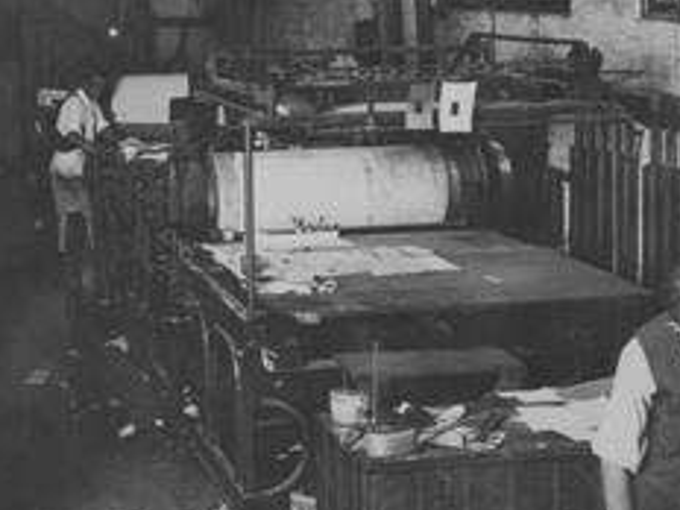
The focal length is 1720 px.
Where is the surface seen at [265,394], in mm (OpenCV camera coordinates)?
(-377, 704, 8689)

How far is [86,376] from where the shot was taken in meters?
12.5

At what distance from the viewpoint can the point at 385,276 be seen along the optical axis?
30.4ft

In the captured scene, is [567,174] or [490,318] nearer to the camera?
[490,318]

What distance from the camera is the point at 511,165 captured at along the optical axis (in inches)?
436

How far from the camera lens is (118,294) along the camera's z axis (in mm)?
13091

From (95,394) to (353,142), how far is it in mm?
2618

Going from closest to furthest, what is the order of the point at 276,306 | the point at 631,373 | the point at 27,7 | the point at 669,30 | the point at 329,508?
1. the point at 631,373
2. the point at 329,508
3. the point at 276,306
4. the point at 669,30
5. the point at 27,7

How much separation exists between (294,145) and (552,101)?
6.04ft

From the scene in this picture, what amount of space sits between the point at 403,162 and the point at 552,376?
2.37 metres

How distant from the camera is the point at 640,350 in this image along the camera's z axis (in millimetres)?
5489

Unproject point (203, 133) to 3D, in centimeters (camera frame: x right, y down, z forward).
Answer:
(-84, -75, 1059)

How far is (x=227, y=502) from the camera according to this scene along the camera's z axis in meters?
8.92

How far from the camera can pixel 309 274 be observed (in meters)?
9.26

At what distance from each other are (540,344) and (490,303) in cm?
56

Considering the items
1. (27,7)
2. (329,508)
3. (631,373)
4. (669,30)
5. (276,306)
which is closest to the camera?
(631,373)

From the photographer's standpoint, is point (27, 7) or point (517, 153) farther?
point (27, 7)

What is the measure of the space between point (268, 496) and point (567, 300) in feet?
5.84

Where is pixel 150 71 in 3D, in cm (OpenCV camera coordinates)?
(-198, -192, 1794)

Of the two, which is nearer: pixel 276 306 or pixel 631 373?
pixel 631 373

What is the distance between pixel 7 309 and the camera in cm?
1527

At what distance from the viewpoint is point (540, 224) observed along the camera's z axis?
1160 cm

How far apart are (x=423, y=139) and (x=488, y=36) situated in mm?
1061
